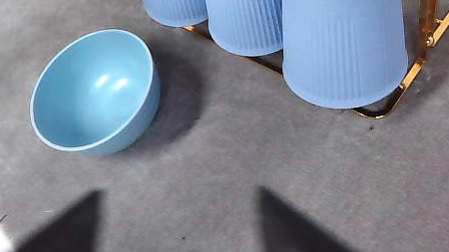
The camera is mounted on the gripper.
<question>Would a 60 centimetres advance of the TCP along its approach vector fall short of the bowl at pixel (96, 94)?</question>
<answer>No</answer>
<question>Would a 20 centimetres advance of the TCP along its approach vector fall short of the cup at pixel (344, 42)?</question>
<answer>No</answer>
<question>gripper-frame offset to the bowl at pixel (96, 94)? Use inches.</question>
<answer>left by 3.1 / down by 3.3 / forward by 11.9</answer>
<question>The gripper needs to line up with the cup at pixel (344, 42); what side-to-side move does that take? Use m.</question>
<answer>right by 0.097</answer>
